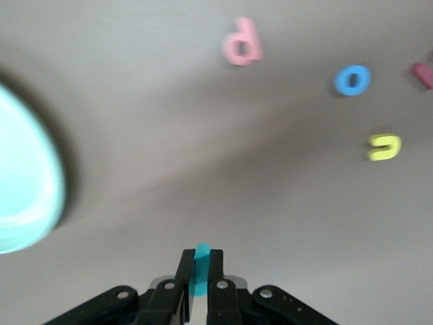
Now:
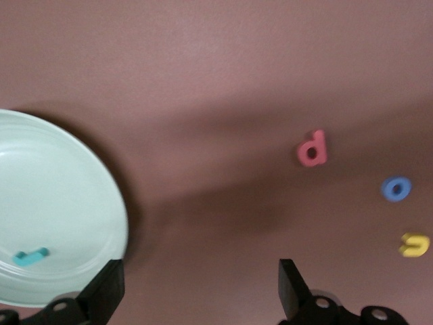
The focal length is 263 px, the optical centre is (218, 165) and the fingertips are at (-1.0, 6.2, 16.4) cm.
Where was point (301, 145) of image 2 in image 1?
[226, 39]
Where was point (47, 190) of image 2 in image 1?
out of view
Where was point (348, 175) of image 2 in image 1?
[292, 70]
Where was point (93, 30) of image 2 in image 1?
out of view
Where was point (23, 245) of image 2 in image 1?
out of view
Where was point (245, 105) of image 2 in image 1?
out of view
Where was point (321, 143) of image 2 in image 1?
[251, 35]
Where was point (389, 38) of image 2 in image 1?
out of view
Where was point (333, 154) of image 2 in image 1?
[271, 47]
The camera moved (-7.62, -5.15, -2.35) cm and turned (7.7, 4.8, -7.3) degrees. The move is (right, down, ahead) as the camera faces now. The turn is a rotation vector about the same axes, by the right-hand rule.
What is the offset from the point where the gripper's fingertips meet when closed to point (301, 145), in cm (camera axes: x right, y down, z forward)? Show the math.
Match in image 1: (226, 39)
Lens distortion: small
Without the rotation = (226, 39) rotated by (-7.7, -4.8, 7.3) degrees = (217, 81)
Disparity in x = 217 - 301 = -84 px
Pixels from centre = 217 - 218 = -1 px
Depth = (focal length * move right - pixels from centre * move ahead) / disparity = (263 * (-7.62) - (-1) * (-2.35)) / (-84) = (-2004.06 - 2.35) / (-84) = -2006.41 / (-84) = 23.9 cm
Right of the camera = (x - centre x) * depth / focal length = (301 - 218) * 23.9 / 263 = 7.5 cm
Down from the camera = (y - centre y) * depth / focal length = (145 - 165) * 23.9 / 263 = -1.8 cm
Offset = (right, down, depth) - fingertips = (7.5, -1.8, 23.9) - (-1.0, 6.2, 16.4) = (8.5, -8.0, 7.5) cm
Between the fingers? no
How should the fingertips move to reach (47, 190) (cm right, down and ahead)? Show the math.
Match in image 1: out of view, so can't triangulate
Depth ≈ 25.0 cm
Right of the camera ≈ -16.5 cm
Down from the camera ≈ 2.4 cm
Offset = (right, down, depth) - fingertips = (-16.5, 2.4, 25.0) - (-1.0, 6.2, 16.4) = (-15.5, -3.8, 8.6) cm
Between the fingers? no
